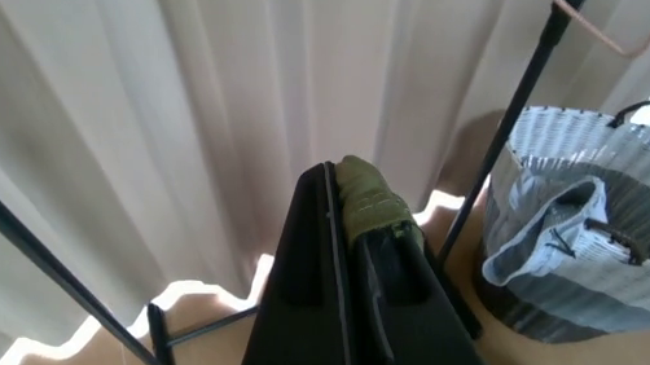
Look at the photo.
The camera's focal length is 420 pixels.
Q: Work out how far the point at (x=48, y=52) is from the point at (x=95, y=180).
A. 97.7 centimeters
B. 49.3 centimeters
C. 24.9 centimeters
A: C.
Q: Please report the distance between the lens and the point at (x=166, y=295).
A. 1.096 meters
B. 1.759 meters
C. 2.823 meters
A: A.
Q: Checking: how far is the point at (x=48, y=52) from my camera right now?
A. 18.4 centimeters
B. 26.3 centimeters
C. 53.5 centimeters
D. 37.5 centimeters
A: C.
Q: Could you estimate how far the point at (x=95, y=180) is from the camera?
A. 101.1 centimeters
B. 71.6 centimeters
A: B.
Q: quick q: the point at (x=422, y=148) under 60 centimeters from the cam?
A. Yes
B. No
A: B.
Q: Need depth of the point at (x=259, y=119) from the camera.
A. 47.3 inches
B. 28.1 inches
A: B.
